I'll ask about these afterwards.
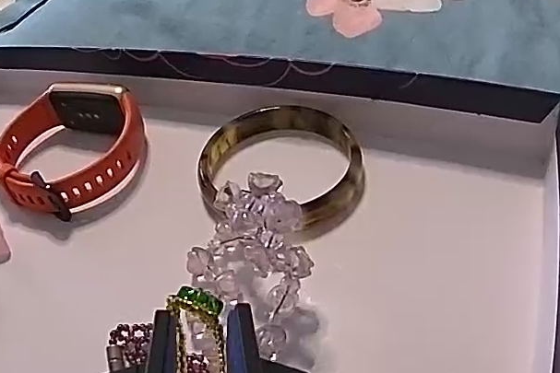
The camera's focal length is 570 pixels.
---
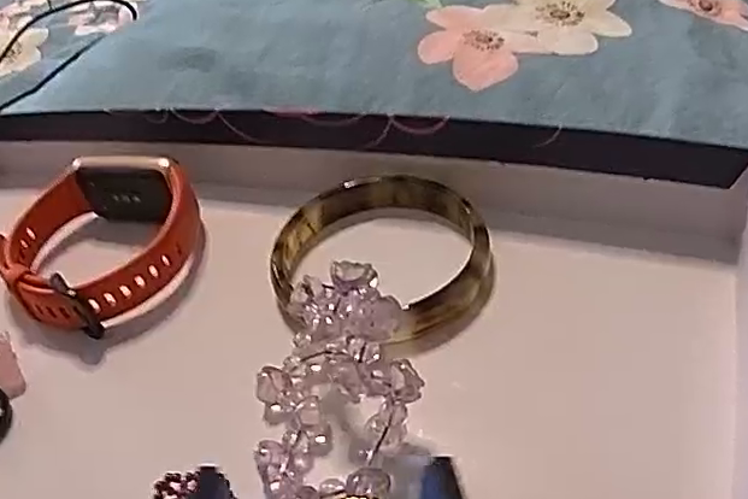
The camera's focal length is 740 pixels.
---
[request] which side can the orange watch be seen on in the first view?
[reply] left
